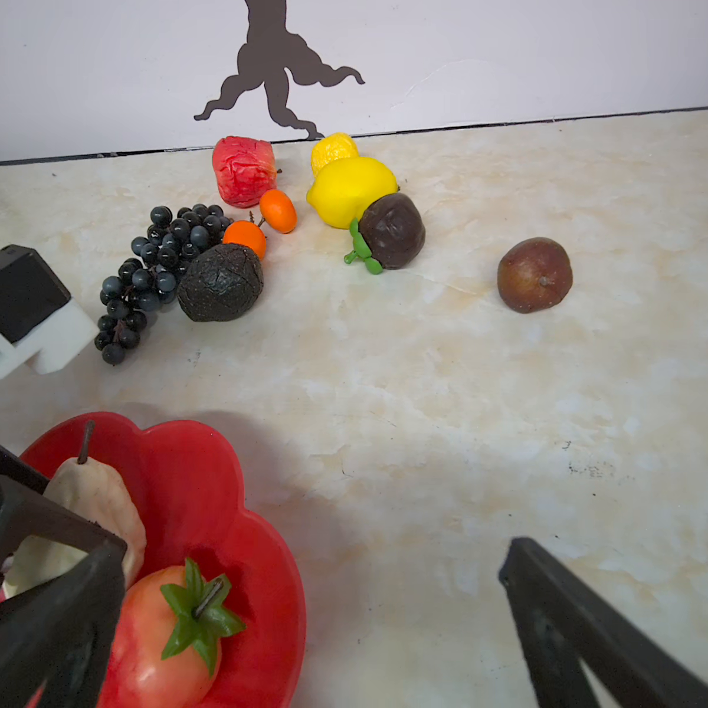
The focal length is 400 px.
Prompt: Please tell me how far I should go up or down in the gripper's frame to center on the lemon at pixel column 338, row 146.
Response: up 7 cm

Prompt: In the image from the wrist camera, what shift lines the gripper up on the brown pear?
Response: right 16 cm, up 0 cm

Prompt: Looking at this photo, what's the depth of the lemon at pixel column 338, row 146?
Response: ~42 cm

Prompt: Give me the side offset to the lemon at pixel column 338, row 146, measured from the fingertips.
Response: right 2 cm

